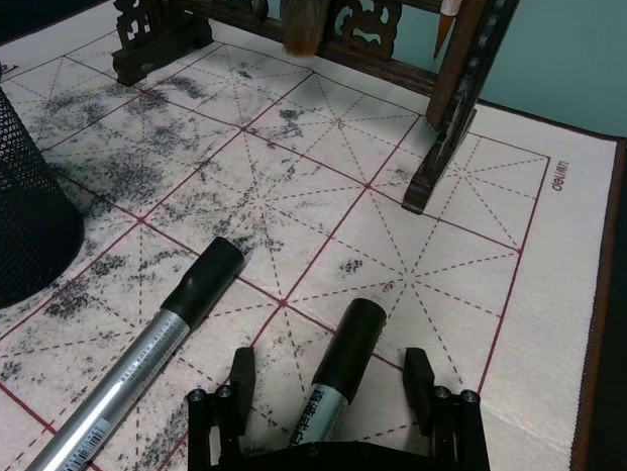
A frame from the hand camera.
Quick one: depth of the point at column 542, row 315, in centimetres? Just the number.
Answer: 20.2
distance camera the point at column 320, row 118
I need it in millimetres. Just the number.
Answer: 301
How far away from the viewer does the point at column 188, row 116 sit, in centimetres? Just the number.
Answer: 29.6
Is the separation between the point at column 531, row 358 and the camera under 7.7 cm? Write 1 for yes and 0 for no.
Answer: 0
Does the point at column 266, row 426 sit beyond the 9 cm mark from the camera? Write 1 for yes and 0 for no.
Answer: 1
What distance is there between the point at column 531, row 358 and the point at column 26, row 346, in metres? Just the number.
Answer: 0.238
